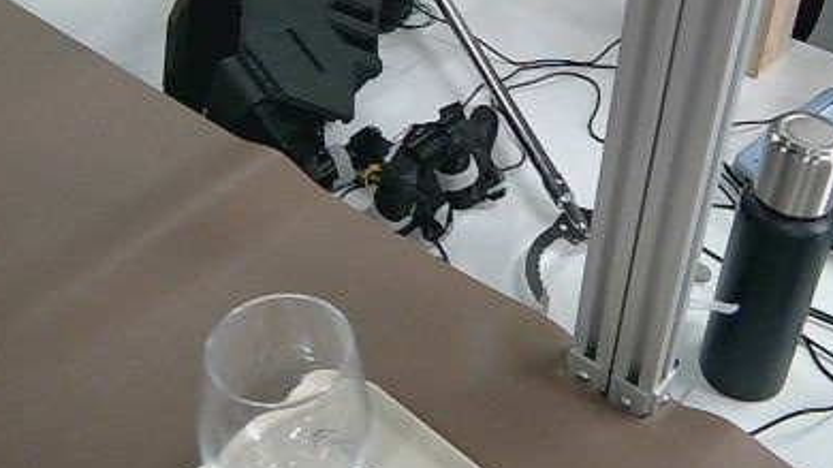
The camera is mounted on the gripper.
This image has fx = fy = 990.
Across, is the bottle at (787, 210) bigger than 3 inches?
Nope
